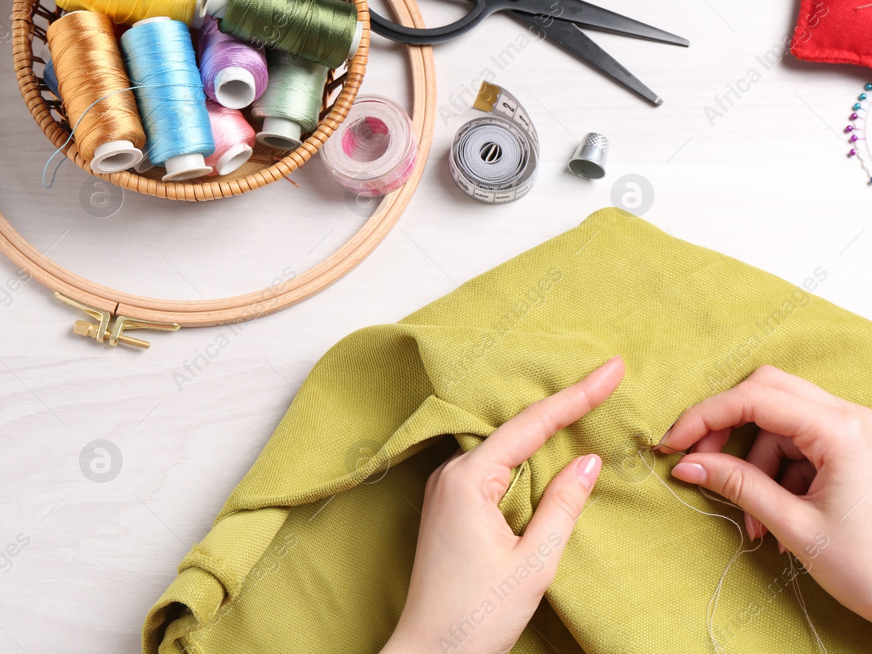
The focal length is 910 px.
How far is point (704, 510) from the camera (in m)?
0.41
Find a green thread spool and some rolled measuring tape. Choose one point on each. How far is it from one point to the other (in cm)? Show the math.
Green thread spool: at (290, 100), depth ≈ 41.6 cm
Rolled measuring tape: at (496, 149), depth ≈ 45.7 cm
Gap in the image plane ≈ 9.5 cm
Depth gap = 45.7 - 41.6 = 4.1 cm
Distance = √(gap in the image plane² + depth gap²) = √(9.5² + 4.1²) = 10.3 cm
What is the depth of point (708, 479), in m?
0.40
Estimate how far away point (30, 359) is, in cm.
44.9
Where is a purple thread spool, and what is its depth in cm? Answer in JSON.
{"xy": [230, 67], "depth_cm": 40.4}
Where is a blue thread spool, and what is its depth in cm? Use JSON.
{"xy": [169, 97], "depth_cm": 39.7}
